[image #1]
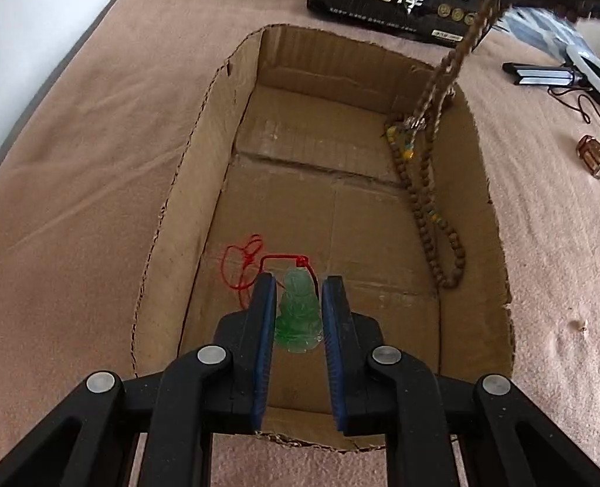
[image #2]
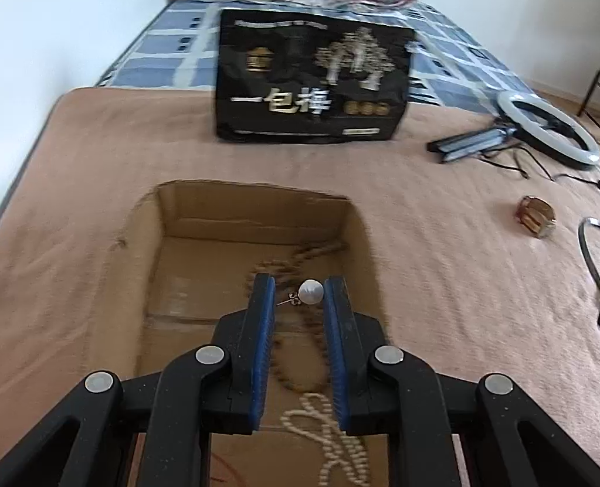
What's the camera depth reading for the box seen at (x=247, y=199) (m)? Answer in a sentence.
From the look of it, the box seen at (x=247, y=199) is 0.283 meters from the camera.
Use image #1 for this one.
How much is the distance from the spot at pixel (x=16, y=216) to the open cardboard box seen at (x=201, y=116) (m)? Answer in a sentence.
Measured point to point, the spot at pixel (x=16, y=216) and the open cardboard box seen at (x=201, y=116) are 0.154 meters apart.
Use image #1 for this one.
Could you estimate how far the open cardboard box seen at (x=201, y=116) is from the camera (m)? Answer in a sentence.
The estimated depth of the open cardboard box seen at (x=201, y=116) from the camera is 0.185 meters.
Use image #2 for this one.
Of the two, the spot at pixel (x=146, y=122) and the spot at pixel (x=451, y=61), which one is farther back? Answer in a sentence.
Of the spot at pixel (x=146, y=122) and the spot at pixel (x=451, y=61), the camera is farther from the spot at pixel (x=451, y=61).
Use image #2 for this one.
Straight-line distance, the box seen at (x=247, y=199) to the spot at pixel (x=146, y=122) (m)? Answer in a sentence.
The distance of the box seen at (x=247, y=199) from the spot at pixel (x=146, y=122) is about 0.228 meters.
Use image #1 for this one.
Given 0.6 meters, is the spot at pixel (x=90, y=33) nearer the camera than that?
yes
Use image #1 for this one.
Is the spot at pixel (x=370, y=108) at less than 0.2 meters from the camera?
no
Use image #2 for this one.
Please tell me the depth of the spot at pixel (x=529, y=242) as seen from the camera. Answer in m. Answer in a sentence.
Along the camera's viewing axis, the spot at pixel (x=529, y=242) is 0.368 meters out.
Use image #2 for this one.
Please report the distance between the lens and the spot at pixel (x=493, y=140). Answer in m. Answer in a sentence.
Measured from the camera, the spot at pixel (x=493, y=140) is 0.474 meters away.
